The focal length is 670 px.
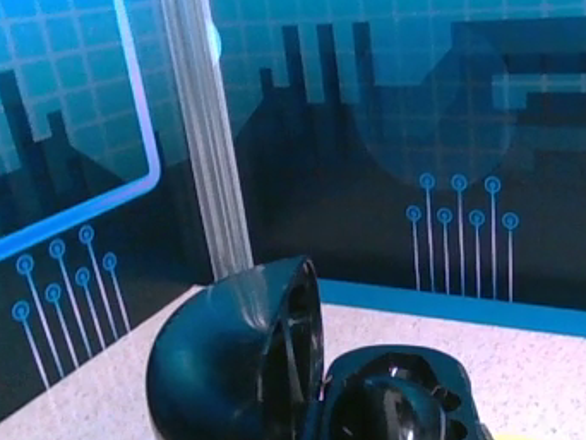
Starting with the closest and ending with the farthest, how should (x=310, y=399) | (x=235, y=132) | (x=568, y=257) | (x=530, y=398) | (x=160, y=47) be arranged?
(x=310, y=399)
(x=530, y=398)
(x=568, y=257)
(x=160, y=47)
(x=235, y=132)

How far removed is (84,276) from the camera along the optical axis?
713mm

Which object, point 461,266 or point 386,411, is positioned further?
point 461,266

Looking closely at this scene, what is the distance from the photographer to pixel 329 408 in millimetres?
78

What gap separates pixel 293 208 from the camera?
2.709ft

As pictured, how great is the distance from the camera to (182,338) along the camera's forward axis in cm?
7.0

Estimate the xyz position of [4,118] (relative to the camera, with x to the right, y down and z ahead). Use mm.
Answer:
(-252, -89, 630)

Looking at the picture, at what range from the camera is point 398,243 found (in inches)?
30.14

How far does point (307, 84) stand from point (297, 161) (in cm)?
9.4

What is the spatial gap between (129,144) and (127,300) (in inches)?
6.71

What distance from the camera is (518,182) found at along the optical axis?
0.661 meters

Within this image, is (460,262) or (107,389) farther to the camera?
(460,262)

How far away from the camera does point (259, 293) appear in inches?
3.07

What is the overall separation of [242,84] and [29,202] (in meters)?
0.272

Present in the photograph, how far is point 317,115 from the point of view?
759 mm

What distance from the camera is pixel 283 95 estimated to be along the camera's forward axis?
774mm

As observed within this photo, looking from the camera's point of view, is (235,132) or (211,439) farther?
(235,132)

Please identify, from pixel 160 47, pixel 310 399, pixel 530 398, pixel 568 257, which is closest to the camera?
pixel 310 399

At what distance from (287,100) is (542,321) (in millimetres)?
374

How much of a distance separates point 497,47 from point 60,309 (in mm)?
498

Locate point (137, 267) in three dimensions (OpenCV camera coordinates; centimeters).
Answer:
(-16.9, 5.4, 77.3)

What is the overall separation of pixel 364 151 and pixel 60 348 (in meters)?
0.372

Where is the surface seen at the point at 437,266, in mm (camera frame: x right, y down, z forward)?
(166, 53, 748)
